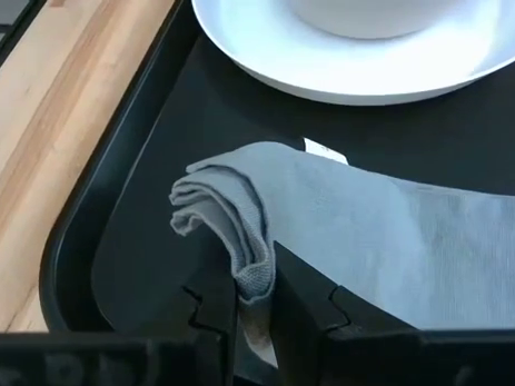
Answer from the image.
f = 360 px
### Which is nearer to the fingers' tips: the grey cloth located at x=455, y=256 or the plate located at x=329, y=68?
the grey cloth

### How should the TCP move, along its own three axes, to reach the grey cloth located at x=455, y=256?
right: 0.103 m; down: 0.031 m; forward: 0.059 m

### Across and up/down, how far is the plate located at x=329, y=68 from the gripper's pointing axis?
right: 0.063 m; up: 0.053 m

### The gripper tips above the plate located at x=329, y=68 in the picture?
no

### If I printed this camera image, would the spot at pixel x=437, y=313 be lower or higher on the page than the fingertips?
lower

